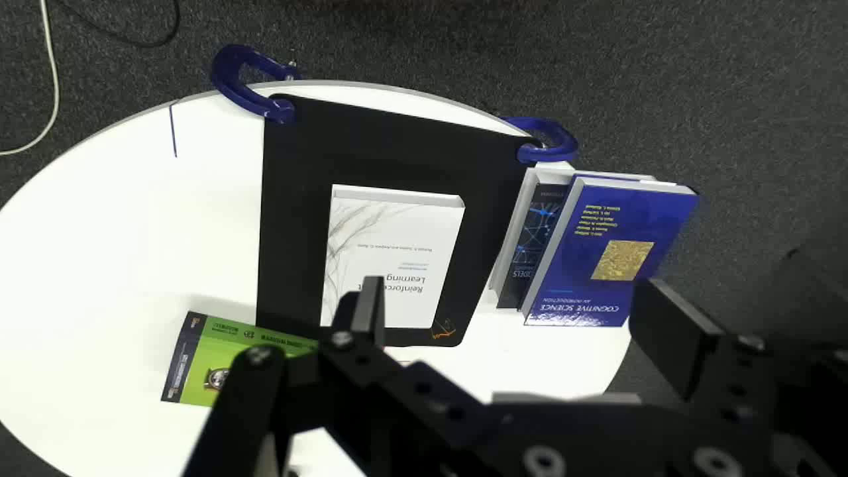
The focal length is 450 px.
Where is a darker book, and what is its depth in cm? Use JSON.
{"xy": [532, 244], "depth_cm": 68.3}
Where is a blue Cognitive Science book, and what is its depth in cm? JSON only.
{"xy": [596, 265], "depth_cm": 68.9}
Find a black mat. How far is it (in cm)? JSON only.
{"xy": [397, 146], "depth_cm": 60.2}
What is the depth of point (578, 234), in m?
0.652
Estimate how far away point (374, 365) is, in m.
0.103
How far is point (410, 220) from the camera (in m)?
0.630
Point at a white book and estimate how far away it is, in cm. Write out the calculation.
Location: (391, 265)
Endpoints: (326, 253), (449, 265)
Size in the image = √((449 − 326)² + (265 − 253)²) = 124 px
Physical size ≈ 18.1 cm
Depth = focal length × physical size / size in the image = 450 × 18.1 / 124 = 65.7 cm
